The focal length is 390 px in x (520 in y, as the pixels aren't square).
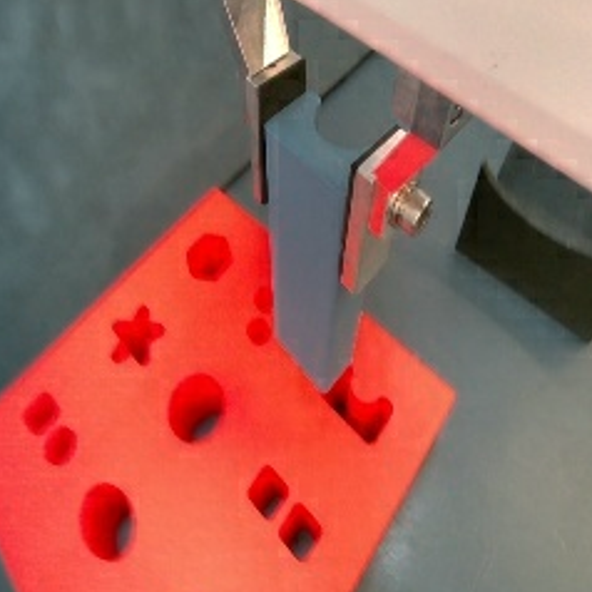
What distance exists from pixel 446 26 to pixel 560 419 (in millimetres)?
296

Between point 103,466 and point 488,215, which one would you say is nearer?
point 103,466

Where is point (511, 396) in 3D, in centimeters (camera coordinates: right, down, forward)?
(16.4, 5.8, 29.7)

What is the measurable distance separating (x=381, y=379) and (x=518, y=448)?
0.12 meters

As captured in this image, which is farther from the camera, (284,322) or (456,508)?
(456,508)

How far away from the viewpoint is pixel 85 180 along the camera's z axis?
33.9 centimetres

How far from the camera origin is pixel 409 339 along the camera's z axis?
32.3 centimetres

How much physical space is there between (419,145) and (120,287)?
0.26 m

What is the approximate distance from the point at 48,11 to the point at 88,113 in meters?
0.07

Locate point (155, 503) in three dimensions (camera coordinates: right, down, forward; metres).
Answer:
(-0.082, 0.091, 0.225)

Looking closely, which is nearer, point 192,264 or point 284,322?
point 284,322

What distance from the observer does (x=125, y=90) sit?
1.161 feet

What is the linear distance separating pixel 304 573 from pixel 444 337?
0.612 ft

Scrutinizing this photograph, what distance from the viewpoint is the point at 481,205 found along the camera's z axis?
0.32m

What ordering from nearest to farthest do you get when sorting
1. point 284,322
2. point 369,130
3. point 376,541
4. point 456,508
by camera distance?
point 284,322 → point 376,541 → point 456,508 → point 369,130

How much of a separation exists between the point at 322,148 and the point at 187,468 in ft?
0.57

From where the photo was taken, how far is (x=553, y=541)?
25.2 cm

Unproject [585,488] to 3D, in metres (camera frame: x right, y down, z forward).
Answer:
(0.198, 0.099, 0.265)

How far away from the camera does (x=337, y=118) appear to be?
0.46m

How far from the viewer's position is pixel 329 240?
0.13 meters

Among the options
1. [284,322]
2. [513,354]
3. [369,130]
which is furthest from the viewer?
[369,130]

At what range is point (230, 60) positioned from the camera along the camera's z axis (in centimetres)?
40.5

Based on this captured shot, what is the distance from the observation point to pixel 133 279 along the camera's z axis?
0.986 feet
